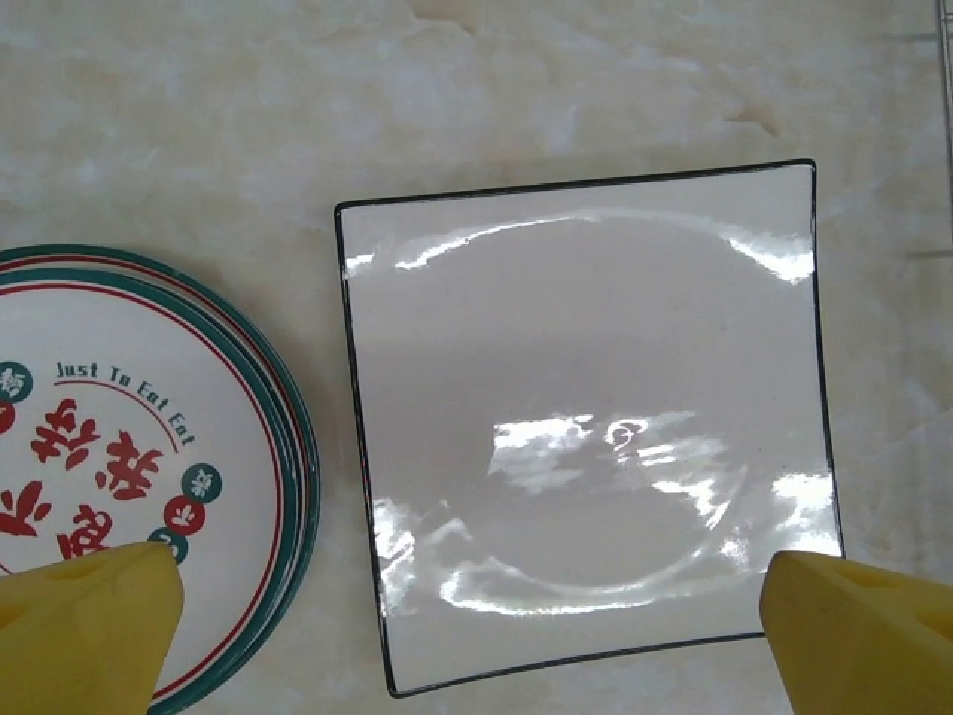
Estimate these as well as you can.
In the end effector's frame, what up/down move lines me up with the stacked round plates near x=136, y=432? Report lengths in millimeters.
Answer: 56 mm down
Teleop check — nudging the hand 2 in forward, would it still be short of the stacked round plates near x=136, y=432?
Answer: Yes
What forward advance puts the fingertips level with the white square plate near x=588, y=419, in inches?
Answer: 6.7 in
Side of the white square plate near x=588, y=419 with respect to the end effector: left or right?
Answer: Right
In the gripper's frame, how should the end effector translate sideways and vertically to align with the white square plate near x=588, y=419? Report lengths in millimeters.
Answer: 56 mm right; 75 mm down
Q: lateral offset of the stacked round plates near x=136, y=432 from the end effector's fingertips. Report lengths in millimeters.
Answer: 135 mm left
